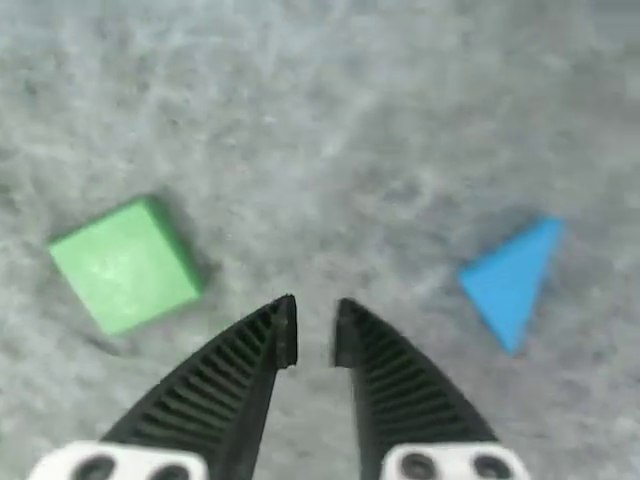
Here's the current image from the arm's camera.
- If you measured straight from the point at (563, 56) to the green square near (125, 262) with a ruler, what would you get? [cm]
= 14.9
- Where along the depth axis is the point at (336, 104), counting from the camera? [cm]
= 14.0
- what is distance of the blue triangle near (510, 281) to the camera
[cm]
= 14.7
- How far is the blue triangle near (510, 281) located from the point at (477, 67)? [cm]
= 6.8
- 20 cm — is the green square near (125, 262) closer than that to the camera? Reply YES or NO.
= YES
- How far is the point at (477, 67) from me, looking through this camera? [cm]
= 13.7
